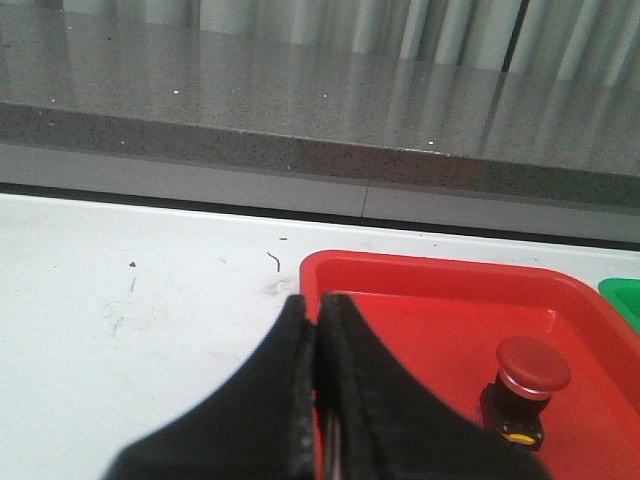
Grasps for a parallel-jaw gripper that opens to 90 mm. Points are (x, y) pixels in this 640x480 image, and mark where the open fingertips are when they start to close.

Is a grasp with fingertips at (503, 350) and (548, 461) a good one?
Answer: Yes

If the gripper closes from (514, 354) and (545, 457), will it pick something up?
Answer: Yes

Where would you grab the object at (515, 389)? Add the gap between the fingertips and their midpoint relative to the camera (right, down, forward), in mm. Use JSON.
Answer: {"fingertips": [[466, 372], [573, 428]], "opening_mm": 61, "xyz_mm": [113, 104, 283]}

